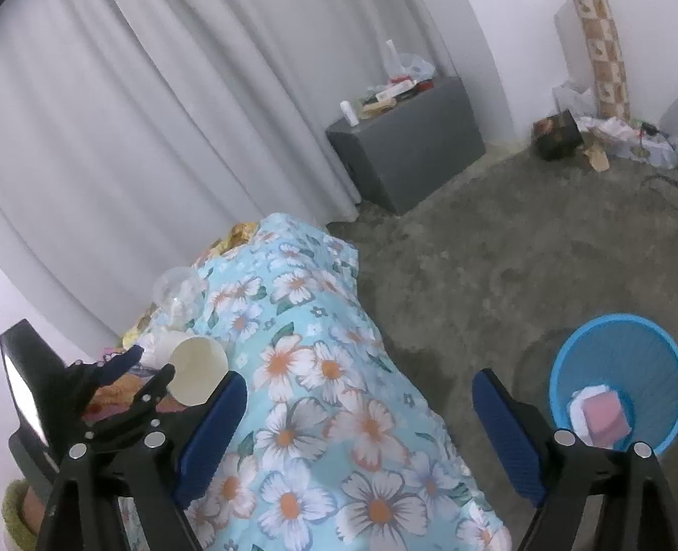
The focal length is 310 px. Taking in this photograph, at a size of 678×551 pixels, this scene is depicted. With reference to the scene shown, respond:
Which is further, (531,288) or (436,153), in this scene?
(436,153)

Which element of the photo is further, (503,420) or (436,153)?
(436,153)

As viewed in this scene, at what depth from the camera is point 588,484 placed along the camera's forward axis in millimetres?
39

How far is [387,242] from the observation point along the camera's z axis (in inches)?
45.52

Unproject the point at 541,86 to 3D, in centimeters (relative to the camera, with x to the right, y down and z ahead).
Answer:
(90.2, -91.5, 97.2)

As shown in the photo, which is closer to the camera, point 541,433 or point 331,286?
point 541,433

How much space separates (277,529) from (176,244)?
123.5cm

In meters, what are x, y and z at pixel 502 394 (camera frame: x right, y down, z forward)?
(0.052, 0.037, 0.081)

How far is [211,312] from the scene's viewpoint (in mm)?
454

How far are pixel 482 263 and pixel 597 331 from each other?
1.625 feet

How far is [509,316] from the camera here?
0.676m

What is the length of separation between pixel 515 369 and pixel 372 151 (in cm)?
87.0

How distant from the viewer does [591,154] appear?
810 mm

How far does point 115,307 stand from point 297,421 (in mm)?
1389

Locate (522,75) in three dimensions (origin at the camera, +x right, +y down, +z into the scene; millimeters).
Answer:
(766, -906, 933)

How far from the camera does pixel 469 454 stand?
20.11 inches

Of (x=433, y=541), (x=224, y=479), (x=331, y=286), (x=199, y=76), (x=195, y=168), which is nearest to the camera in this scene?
(x=433, y=541)

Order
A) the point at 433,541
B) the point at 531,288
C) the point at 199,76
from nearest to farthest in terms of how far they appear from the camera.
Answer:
the point at 433,541 < the point at 531,288 < the point at 199,76

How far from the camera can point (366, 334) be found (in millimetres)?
356

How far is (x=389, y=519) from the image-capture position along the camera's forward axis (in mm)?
156

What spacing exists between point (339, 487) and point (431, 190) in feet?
4.009

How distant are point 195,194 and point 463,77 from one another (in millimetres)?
1279

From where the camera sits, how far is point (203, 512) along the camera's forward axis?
0.659 feet
